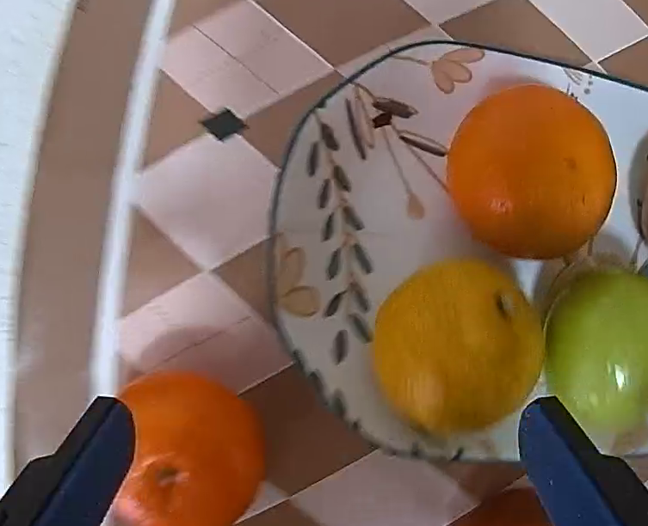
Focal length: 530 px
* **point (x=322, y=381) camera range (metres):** 0.180
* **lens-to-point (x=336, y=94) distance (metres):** 0.185
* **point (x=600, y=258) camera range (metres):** 0.211
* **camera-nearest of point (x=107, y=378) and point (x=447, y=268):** point (x=447, y=268)
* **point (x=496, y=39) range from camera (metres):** 0.220
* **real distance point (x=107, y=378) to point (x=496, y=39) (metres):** 0.229
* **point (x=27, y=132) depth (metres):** 0.206
